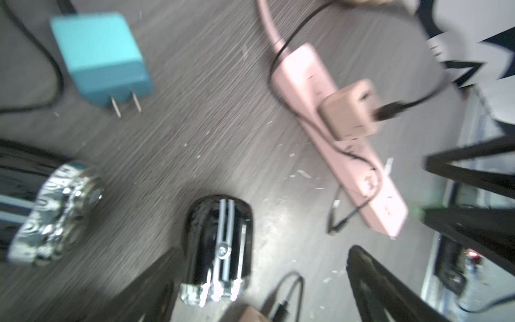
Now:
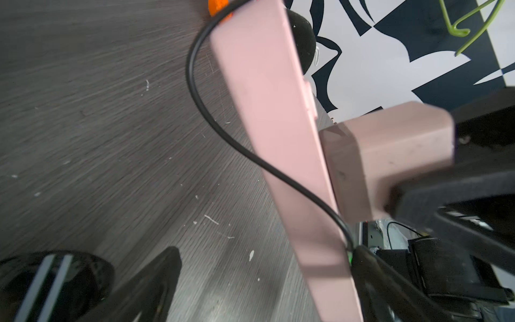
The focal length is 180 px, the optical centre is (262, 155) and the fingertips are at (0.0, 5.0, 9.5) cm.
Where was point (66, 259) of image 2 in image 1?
[230, 201]
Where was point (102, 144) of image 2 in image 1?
[224, 116]
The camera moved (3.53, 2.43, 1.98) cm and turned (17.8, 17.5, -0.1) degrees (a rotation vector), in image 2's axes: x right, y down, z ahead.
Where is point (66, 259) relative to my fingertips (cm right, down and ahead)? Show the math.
In image 1: (230, 201)
Lens distortion: small
Without the rotation = (230, 201) rotated by (-17.8, -17.5, 0.1) degrees = (157, 279)
Disparity in x = 157 − 66 = 91 px
Pixels from centre = 157 − 262 = -105 px
Depth = (focal length × move right − pixels from centre × move ahead) / disparity = (180 × 3.53 − (-105) × 1.98) / 91 = (635.4 − (-207.9)) / 91 = 843.3 / 91 = 9.3 cm
Right of the camera ≈ -10.1 cm
Down from the camera ≈ 5.0 cm
Offset = (right, down, depth) − fingertips = (-10.1, 5.0, 9.3) − (0.0, 5.0, 9.5) = (-10.1, 0.0, -0.2) cm
If I closed now, would that point be between the fingertips? no
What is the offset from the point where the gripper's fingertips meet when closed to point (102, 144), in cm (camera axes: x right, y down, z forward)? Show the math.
In image 1: (224, 116)
Lens distortion: small
Without the rotation = (224, 116) rotated by (-17.8, -17.5, 0.1) degrees = (162, 172)
Disparity in x = 162 − 102 = 60 px
Pixels from centre = 162 − 262 = -100 px
Depth = (focal length × move right − pixels from centre × move ahead) / disparity = (180 × 3.53 − (-100) × 1.98) / 60 = (635.4 − (-198)) / 60 = 833.4 / 60 = 13.9 cm
Right of the camera ≈ -12.4 cm
Down from the camera ≈ -0.7 cm
Offset = (right, down, depth) − fingertips = (-12.4, -0.7, 13.9) − (0.0, 5.0, 9.5) = (-12.4, -5.7, 4.4) cm
If I closed now, would that point be between the fingertips? no
